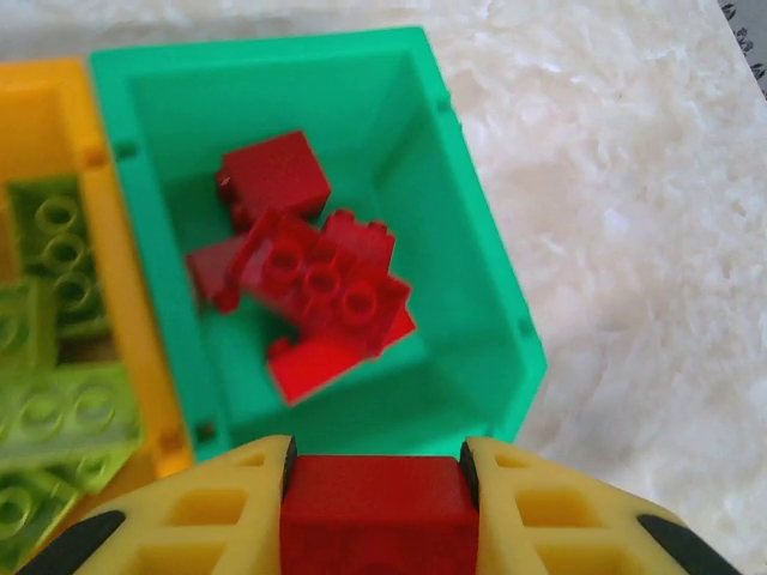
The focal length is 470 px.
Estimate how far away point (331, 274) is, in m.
0.18
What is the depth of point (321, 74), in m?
0.18
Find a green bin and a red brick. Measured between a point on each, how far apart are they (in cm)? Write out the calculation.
Green bin: pixel (479, 276), depth: about 18.4 cm
Red brick: pixel (374, 503), depth: about 6.7 cm
Offset in the image plane: about 5.4 cm
Depth offset = 18.4 - 6.7 = 11.7 cm
Total distance = sqrt(offset in the image plane^2 + depth offset^2) = sqrt(5.4^2 + 11.7^2) = 12.9 cm
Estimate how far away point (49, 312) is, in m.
0.17
